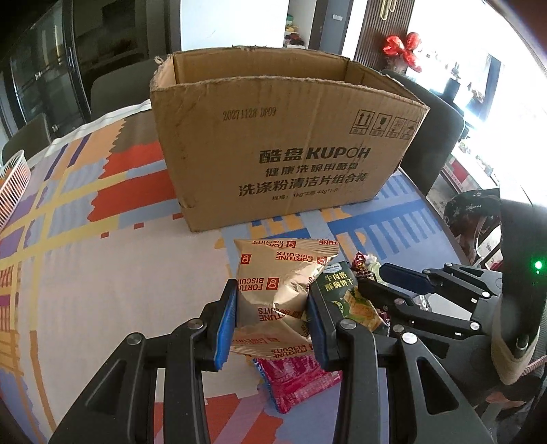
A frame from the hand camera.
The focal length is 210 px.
How much distance lies between the surface at (327, 253) and the gold biscuit bag seen at (277, 290), point to point?
A: 2.1 cm B: 3.7 cm
B: 3.7 cm
How far does the camera sit from the gold biscuit bag seen at (277, 290)?
A: 39.7 cm B: 10.2 cm C: 5.2 cm D: 20.1 cm
B: 10.2 cm
Is the surface at (400, 276) less than 30 cm from the camera?
A: No B: Yes
B: Yes
farther from camera: the surface at (226, 250) than the surface at (418, 341)?
A: Yes B: No
A: Yes
